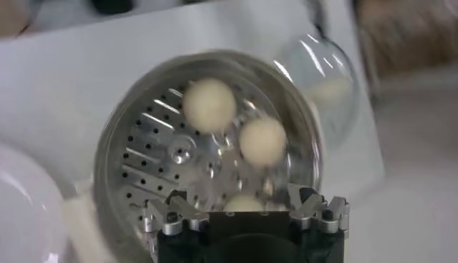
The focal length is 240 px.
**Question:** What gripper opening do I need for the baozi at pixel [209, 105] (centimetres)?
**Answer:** 7.3 centimetres

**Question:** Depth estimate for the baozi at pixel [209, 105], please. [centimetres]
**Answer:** 30.5 centimetres

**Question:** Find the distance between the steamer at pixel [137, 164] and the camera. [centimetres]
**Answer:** 31.2 centimetres

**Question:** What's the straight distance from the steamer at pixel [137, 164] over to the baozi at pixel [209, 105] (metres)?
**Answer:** 0.124 metres

